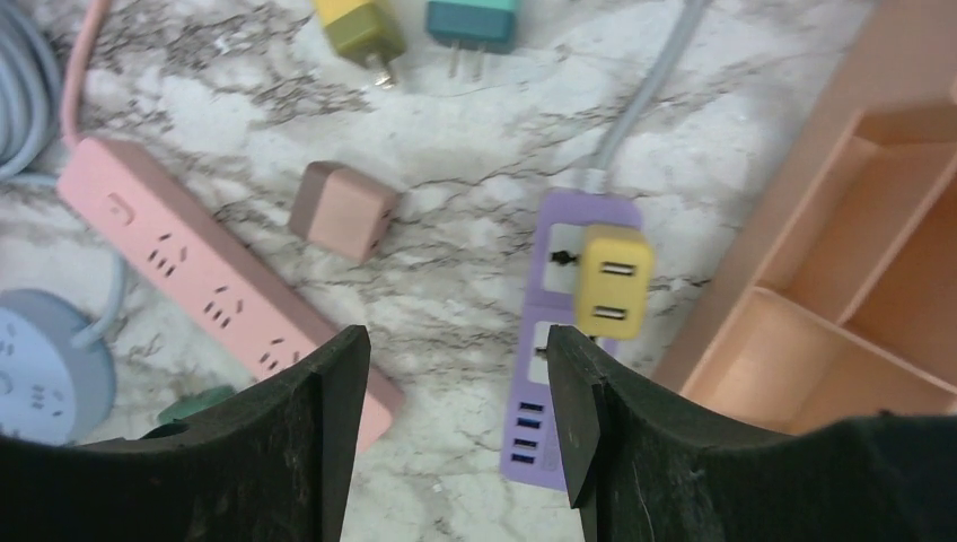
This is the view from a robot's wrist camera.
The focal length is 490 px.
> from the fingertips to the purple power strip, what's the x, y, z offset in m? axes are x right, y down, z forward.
(0.049, -0.049, 0.080)
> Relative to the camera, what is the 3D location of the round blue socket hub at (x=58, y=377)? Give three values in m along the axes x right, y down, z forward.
(-0.264, 0.064, 0.301)
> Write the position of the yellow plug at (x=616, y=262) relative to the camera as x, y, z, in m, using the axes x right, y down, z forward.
(0.052, -0.005, 0.187)
